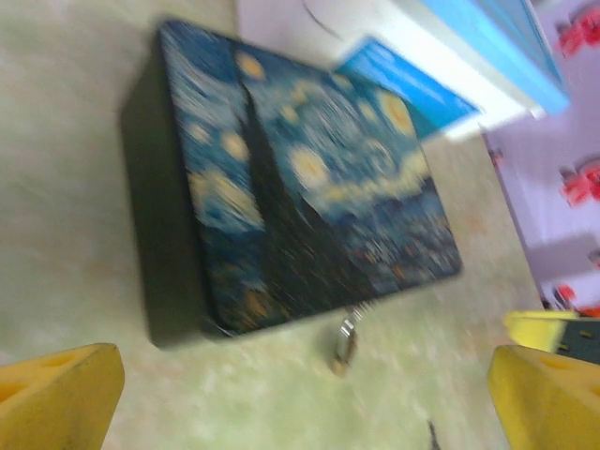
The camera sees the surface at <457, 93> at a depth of 14.1 in.
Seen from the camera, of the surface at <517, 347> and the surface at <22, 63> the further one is the surface at <22, 63>.
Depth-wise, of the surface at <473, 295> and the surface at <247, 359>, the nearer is the surface at <247, 359>.
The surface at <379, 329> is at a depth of 13.9 in.
